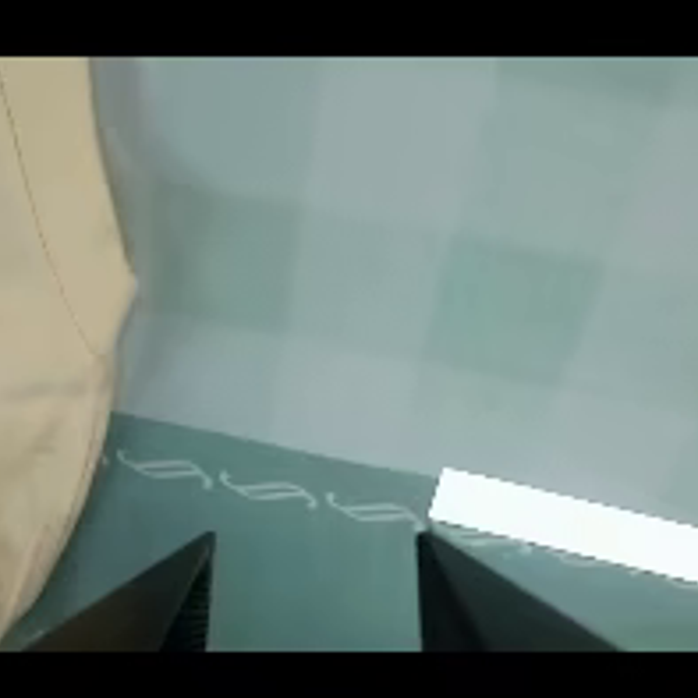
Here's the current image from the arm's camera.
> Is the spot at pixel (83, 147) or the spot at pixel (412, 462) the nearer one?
the spot at pixel (83, 147)
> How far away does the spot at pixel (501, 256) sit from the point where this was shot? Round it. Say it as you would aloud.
twenty-two centimetres
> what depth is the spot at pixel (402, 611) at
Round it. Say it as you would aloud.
twenty-nine centimetres
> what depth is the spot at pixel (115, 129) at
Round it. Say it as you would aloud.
twenty-two centimetres
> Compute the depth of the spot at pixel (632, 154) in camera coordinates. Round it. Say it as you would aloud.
twenty-one centimetres
